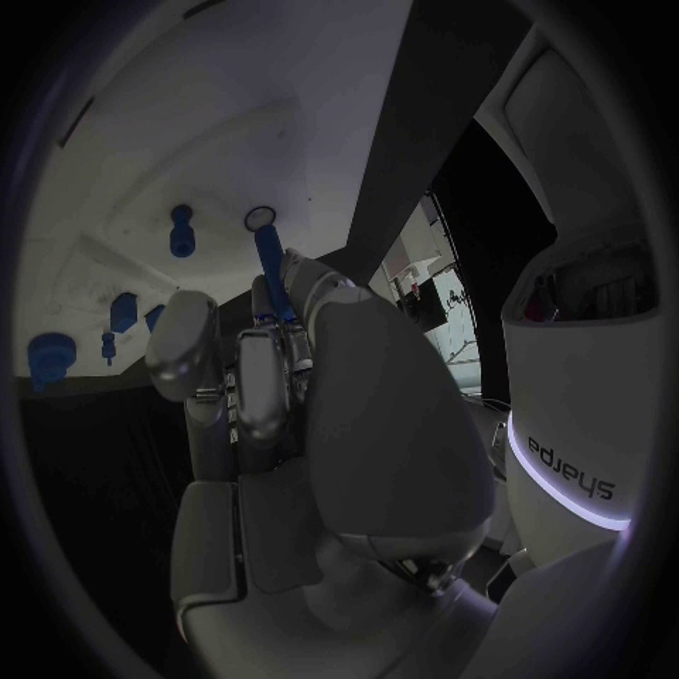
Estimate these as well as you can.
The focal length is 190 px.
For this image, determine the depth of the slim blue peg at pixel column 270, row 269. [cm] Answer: 13.1
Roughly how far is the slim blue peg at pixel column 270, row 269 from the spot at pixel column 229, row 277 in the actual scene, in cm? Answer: 6.0
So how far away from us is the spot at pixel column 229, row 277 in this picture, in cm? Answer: 16.1
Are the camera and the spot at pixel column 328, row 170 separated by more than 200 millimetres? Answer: no
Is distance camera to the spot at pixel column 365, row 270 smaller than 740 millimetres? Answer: yes
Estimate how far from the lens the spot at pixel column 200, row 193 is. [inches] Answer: 2.8
